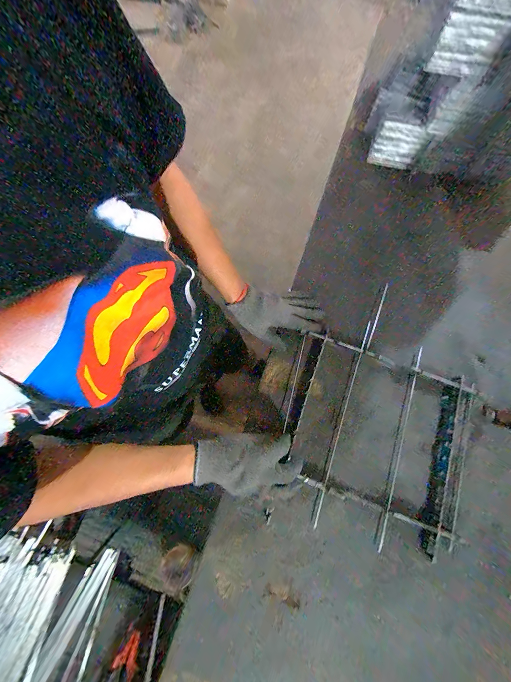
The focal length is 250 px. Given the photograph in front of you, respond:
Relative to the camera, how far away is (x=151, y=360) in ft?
1.043

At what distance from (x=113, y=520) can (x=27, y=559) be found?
0.163 m

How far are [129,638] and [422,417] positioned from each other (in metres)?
0.729

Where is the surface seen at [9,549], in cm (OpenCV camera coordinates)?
(-52.5, 44.3, 54.2)

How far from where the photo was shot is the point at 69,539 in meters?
0.570

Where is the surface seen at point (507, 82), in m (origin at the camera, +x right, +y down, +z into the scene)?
(0.438, -0.449, 0.443)

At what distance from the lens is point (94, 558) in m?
0.559

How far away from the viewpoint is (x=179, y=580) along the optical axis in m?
0.597

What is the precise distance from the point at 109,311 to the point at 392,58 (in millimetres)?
789

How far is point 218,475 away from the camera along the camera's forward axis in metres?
0.406

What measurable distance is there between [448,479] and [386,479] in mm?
106

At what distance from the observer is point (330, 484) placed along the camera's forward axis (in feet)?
1.474

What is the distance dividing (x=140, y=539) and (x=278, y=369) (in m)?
0.566

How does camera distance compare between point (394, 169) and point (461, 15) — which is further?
point (394, 169)

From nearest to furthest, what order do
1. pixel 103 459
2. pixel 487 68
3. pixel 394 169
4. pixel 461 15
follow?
pixel 103 459
pixel 461 15
pixel 487 68
pixel 394 169

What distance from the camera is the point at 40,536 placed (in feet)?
1.818

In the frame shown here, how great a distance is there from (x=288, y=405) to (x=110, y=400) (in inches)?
12.40

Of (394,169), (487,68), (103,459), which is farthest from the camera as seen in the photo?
(394,169)

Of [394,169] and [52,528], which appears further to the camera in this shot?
[394,169]

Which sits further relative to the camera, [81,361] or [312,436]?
[312,436]

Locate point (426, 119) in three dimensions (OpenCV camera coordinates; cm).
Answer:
(38.5, -49.7, 57.1)

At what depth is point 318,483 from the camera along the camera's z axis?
443 mm

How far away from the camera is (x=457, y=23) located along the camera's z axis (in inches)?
16.43
